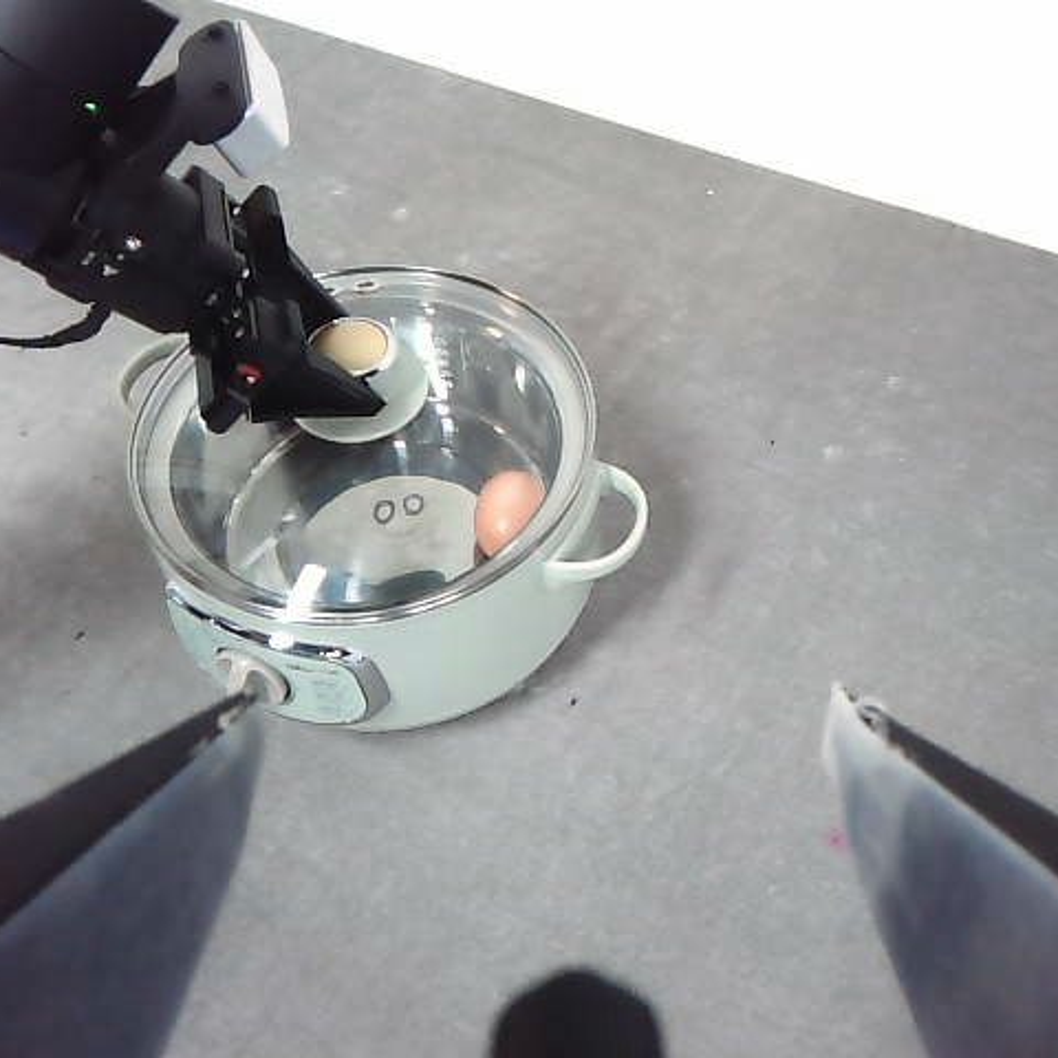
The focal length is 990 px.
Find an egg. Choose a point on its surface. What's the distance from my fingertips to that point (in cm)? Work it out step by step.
Where the fingertips would meet: pixel (572, 764), depth ≈ 12.3 cm
Egg: pixel (508, 508), depth ≈ 54.6 cm
Ahead = object depth − fingertip depth = 54.6 − 12.3 = 42.3 cm
Right of the fingertips ≈ -3.2 cm
Down from the fingertips ≈ -3.9 cm
Distance = √(ahead² + right² + down²) = √(42.3² + (-3.2)² + (-3.9)²) = 42.6 cm
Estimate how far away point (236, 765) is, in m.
0.114
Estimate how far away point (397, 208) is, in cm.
82.3
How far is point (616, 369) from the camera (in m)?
0.720
